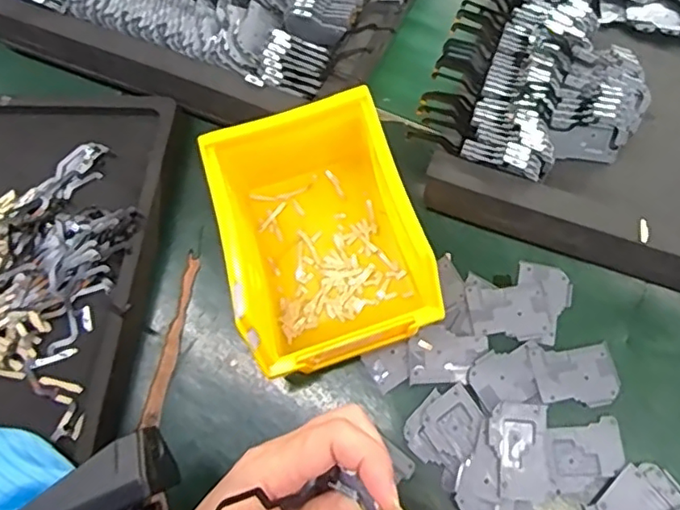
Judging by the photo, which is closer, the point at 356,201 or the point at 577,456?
the point at 577,456

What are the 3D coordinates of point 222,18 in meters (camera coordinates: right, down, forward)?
(-0.084, -0.171, 0.410)

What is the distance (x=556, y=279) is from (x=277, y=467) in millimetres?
202

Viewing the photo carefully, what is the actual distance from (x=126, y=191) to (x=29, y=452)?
0.520ft

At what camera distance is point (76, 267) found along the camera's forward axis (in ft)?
1.26

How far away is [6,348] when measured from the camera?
379 mm

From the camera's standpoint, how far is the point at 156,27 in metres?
0.41

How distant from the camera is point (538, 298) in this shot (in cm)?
35.8

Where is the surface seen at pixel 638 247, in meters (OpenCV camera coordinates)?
(0.169, -0.005, 0.319)

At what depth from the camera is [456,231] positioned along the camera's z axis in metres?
0.38

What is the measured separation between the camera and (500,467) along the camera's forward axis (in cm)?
32.6

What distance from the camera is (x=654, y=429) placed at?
33.0 centimetres

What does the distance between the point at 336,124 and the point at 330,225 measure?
0.07m

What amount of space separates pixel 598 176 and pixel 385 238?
144 mm

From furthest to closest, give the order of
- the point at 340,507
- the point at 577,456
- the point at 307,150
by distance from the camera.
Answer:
1. the point at 307,150
2. the point at 577,456
3. the point at 340,507

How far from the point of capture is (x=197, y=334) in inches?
14.99

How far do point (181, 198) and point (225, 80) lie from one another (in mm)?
85

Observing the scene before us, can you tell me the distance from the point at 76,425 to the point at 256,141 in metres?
0.19

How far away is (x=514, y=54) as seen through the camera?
367 mm

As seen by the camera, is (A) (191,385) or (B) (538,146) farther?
(A) (191,385)

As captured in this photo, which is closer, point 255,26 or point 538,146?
point 538,146

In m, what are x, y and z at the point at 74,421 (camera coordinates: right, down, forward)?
(-0.146, 0.090, 0.361)

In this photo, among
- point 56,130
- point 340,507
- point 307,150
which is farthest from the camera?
point 56,130
